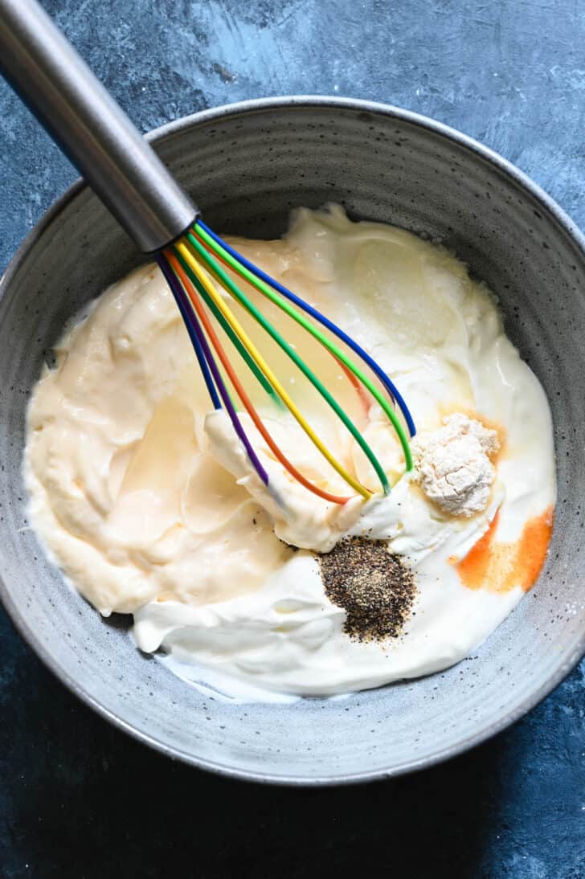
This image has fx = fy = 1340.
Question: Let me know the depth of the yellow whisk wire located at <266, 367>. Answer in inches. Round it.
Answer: 17

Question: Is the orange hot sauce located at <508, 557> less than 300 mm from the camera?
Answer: No

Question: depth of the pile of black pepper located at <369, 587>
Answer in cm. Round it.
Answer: 46

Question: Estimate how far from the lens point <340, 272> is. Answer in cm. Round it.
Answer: 50

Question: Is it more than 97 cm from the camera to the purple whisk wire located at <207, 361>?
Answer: No

